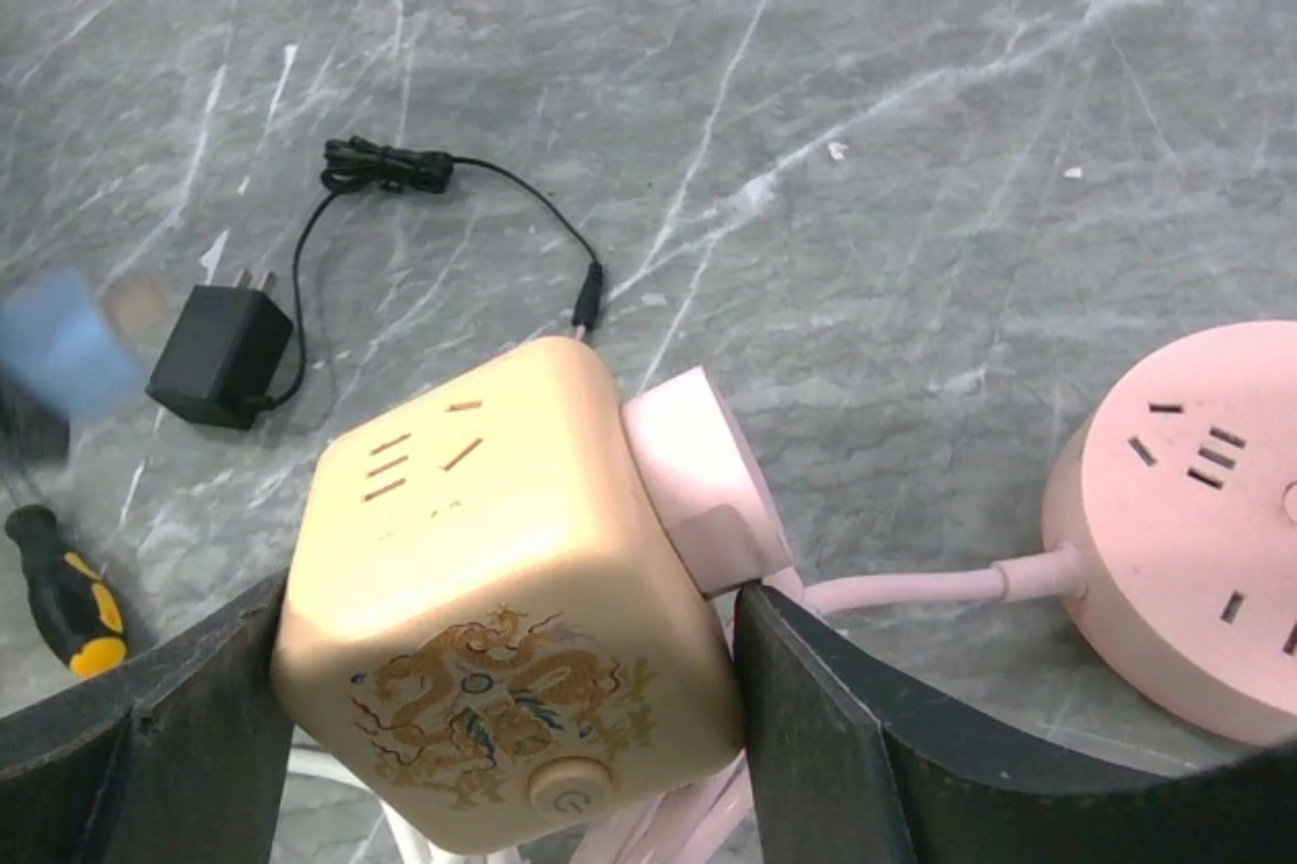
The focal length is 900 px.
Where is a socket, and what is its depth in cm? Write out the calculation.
Location: (1232, 506)
Opposite edges: (1233, 324), (1233, 737)
Span in pixels = 737 - 324 = 413 px
Physical span ≈ 9.8 cm
Distance from the camera = focal length * physical span / span in pixels = 900 * 9.8 / 413 = 21.4 cm
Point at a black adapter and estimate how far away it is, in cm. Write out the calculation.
Location: (223, 351)
Opposite edges: (205, 424), (239, 277)
Span in pixels = sqrt((239 - 205)^2 + (424 - 277)^2) = 151 px
Physical span ≈ 5.8 cm
Distance from the camera = focal length * physical span / span in pixels = 900 * 5.8 / 151 = 34.6 cm
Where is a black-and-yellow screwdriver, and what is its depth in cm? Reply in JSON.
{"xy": [77, 613], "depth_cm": 30.4}
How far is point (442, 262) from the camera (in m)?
0.35
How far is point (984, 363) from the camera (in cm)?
27.1
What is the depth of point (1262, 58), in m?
0.29
